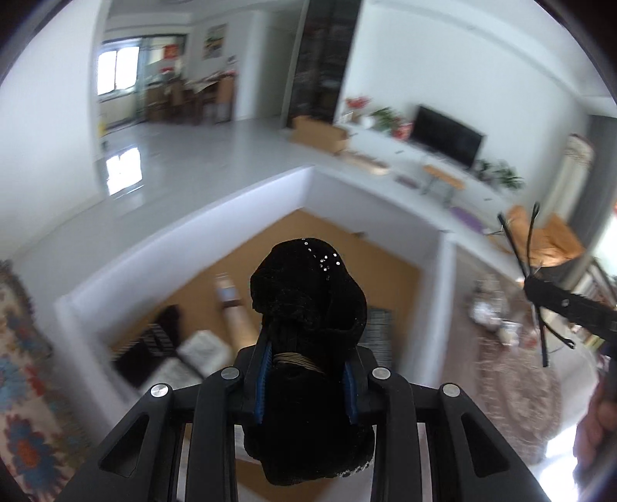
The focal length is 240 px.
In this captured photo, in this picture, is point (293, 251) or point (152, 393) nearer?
point (152, 393)

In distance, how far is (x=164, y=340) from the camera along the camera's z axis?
8.56 inches

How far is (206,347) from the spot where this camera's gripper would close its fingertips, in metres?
0.161

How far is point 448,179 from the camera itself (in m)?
2.005

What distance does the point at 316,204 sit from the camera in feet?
1.591

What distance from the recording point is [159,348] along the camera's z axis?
0.690 feet

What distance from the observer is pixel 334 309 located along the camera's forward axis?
10.0cm

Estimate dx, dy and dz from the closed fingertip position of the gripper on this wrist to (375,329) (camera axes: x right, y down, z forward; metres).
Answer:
(0.087, 0.037, 0.139)

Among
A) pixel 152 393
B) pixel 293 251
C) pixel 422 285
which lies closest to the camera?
pixel 152 393

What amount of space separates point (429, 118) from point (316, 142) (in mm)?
1392

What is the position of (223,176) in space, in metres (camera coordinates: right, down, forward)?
(-0.671, -0.785, 1.823)

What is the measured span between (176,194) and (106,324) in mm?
1638

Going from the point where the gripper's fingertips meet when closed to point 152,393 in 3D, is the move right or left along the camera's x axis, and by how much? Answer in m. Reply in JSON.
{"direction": "left", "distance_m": 0.053}

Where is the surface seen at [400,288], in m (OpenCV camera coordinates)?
(0.163, 0.031, 0.371)

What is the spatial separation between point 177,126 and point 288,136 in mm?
1991

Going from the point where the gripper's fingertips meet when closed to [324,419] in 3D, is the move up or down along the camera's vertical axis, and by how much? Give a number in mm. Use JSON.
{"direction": "down", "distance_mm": 21}

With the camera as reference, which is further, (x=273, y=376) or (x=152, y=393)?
(x=273, y=376)

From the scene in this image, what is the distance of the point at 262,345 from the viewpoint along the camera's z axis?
0.315 feet

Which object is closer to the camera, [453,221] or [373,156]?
[453,221]

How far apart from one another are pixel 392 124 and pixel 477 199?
4.354 ft

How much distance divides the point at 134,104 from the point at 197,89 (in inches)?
62.44

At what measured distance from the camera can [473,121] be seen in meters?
1.764

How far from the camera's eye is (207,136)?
2.703 meters

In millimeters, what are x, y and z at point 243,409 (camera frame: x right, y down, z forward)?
(-19, 44, 65)

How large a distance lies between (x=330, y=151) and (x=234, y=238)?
2.546 m

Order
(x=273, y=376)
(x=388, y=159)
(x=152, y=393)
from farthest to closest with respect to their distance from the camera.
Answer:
(x=388, y=159), (x=273, y=376), (x=152, y=393)

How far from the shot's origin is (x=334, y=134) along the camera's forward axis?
2.364m
